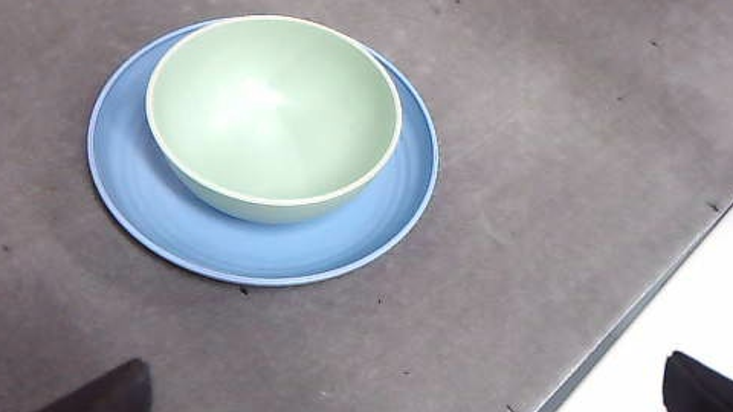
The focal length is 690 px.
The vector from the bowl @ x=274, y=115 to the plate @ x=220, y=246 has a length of 101 millimetres.
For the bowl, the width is 136 millimetres.
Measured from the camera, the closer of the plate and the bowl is the plate.
